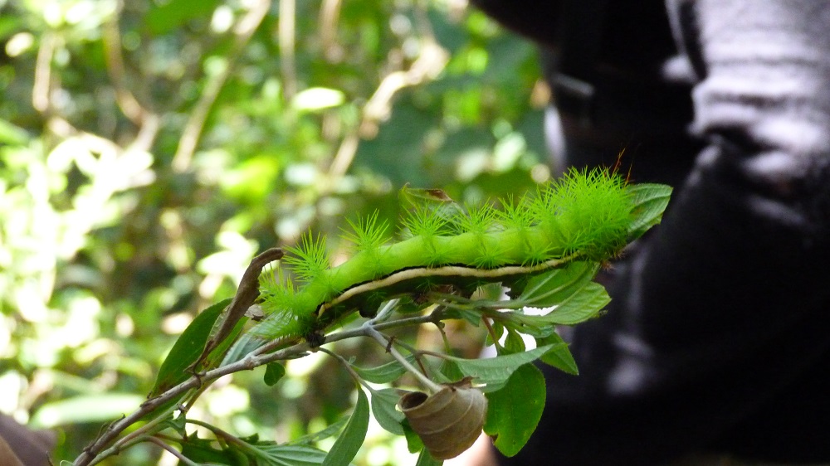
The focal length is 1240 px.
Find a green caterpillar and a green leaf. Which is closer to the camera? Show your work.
Green caterpillar: pixel (458, 249), depth: about 25.8 cm
Green leaf: pixel (85, 409), depth: about 46.8 cm
Compare the depths: 25.8 < 46.8
Closer to the camera: green caterpillar
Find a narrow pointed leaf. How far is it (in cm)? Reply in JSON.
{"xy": [497, 366], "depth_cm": 22.5}
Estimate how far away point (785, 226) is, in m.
0.353
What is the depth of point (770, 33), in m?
0.350
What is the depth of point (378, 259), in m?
0.256
